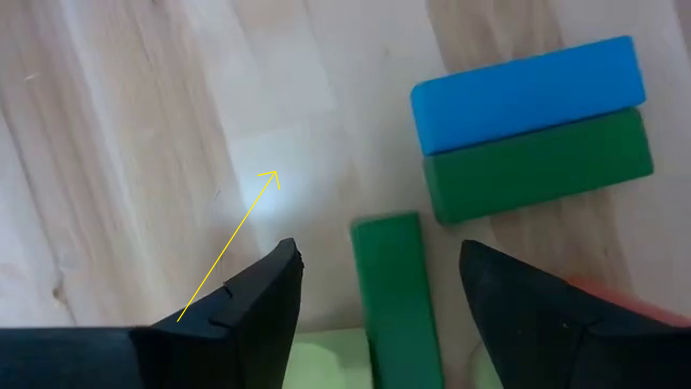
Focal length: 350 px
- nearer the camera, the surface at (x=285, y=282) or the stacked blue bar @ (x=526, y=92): the surface at (x=285, y=282)
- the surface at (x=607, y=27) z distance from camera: 5.2 inches
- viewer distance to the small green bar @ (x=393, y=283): 4.7 inches
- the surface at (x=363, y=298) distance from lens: 4.9 inches
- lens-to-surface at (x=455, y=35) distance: 5.2 inches
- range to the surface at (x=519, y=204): 4.7 inches
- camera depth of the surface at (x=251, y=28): 5.2 inches
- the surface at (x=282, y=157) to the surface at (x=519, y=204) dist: 3.4 inches
